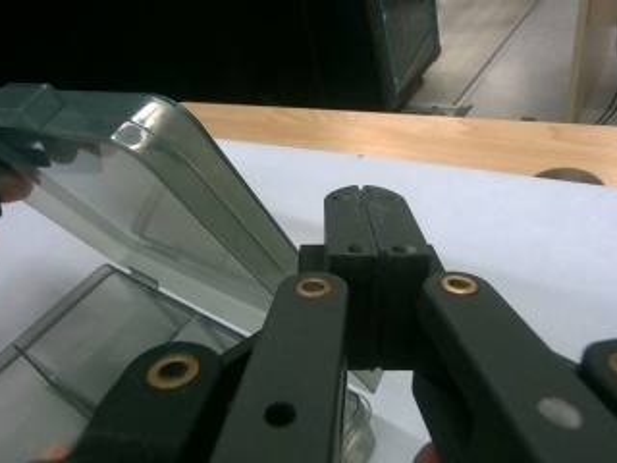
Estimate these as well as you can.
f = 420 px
**Question:** What's the 3D distance point (x=334, y=114) to point (x=521, y=288)?
**Answer:** Approx. 309 mm

**Question:** From this vantage point, how far off is point (x=434, y=176)?
**Answer:** Approx. 306 mm

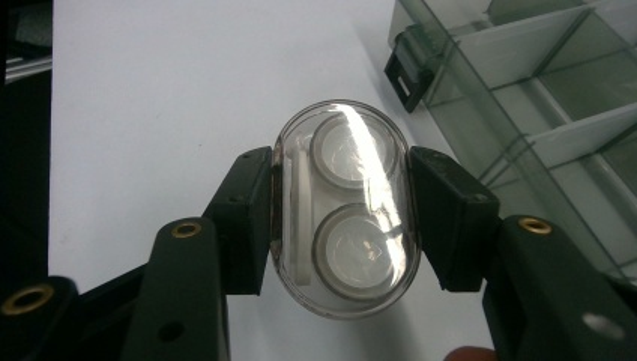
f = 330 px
**Question:** What's the 3D distance point (x=349, y=136) to point (x=66, y=80)?
**Answer:** Approx. 166 mm

**Question:** From this vantage point, how far off is point (x=473, y=72)?
**Answer:** Approx. 116 mm

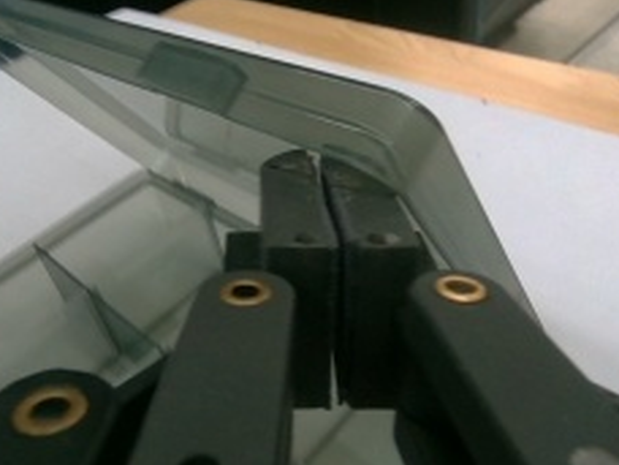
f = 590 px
**Question:** What's the 3D distance point (x=52, y=284) to point (x=115, y=289)?
**Answer:** Approx. 48 mm

**Question:** From this vantage point, how far off is point (x=299, y=213)?
**Answer:** Approx. 86 mm

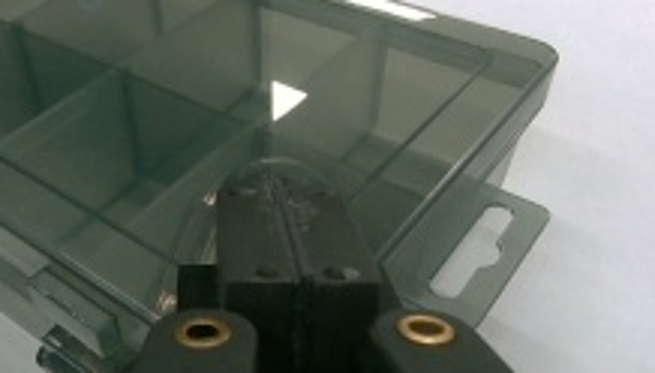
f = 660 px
**Question:** What's the 3D distance point (x=10, y=112) to point (x=515, y=166)?
**Answer:** Approx. 167 mm

**Question:** From this vantage point, how far off is point (x=635, y=344)?
**Answer:** Approx. 174 mm

